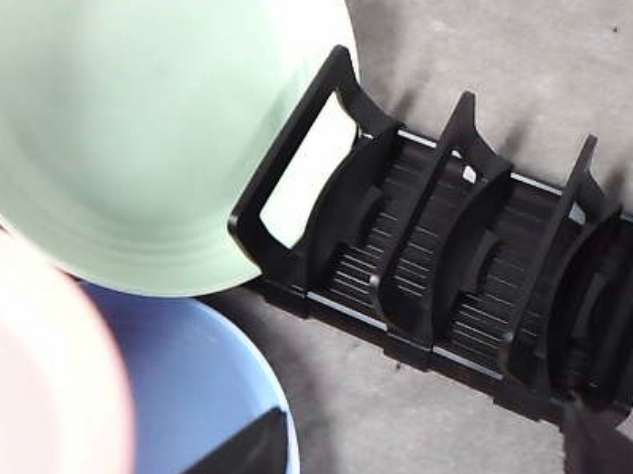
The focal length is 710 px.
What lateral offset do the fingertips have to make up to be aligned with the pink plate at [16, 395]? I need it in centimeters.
16.8 cm left

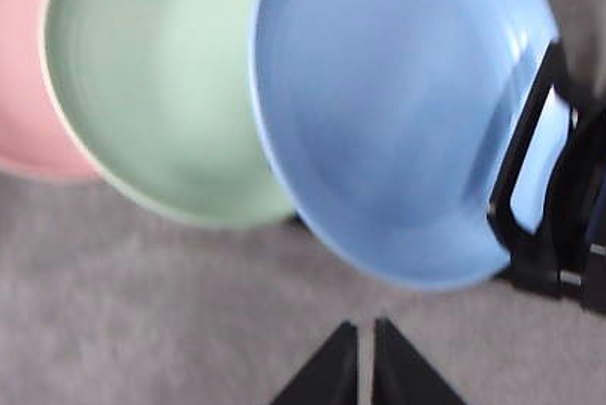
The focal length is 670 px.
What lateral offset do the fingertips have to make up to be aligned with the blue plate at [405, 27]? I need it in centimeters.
2.2 cm right

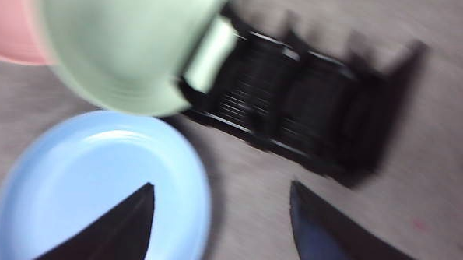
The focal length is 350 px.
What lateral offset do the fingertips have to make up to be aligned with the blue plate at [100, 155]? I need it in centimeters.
12.3 cm left

